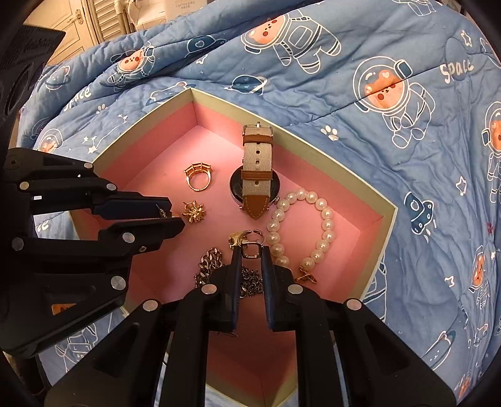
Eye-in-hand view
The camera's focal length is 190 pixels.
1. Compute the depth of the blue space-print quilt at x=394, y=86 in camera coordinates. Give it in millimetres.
133 millimeters.
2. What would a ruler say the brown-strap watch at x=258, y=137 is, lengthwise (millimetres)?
Maybe 62 millimeters.
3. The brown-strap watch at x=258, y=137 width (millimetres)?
That'd be about 17 millimeters.
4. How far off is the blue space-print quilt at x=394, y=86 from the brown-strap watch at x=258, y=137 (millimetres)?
Estimated: 172 millimeters.
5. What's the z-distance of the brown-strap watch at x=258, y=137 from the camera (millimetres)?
The camera is 107 millimeters from the brown-strap watch at x=258, y=137.
